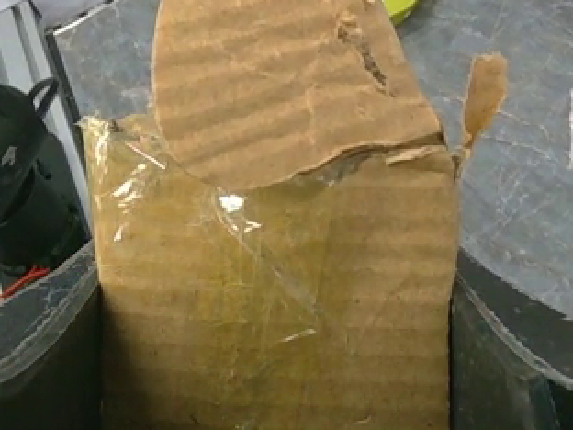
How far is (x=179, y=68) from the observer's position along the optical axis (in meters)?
0.095

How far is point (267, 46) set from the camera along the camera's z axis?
9.7cm

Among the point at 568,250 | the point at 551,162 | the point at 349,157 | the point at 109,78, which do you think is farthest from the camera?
the point at 109,78

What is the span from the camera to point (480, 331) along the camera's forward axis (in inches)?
3.84

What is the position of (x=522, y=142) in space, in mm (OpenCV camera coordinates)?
(160, -50, 485)

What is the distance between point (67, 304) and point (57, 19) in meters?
0.697

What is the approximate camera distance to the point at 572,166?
1.531 ft

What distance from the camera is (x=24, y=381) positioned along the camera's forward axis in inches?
3.33

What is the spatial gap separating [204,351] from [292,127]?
0.110 feet

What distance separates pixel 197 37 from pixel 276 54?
1.1 cm

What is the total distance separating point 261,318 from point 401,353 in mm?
20

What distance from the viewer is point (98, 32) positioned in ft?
2.189

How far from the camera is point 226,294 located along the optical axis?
0.333ft

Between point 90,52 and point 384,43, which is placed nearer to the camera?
point 384,43

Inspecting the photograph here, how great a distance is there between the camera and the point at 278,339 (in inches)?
4.01

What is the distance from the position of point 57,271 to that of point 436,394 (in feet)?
0.202

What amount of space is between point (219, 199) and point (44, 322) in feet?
0.092

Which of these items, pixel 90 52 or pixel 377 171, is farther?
pixel 90 52

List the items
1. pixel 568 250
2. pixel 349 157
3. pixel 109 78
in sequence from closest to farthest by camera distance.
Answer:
pixel 349 157
pixel 568 250
pixel 109 78

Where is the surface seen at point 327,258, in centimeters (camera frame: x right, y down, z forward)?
(0.6, 0.6, 10.0)

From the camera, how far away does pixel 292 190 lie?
3.90 inches

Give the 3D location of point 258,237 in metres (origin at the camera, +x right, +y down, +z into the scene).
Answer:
(-0.004, 0.003, 0.100)

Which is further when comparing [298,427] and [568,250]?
[568,250]
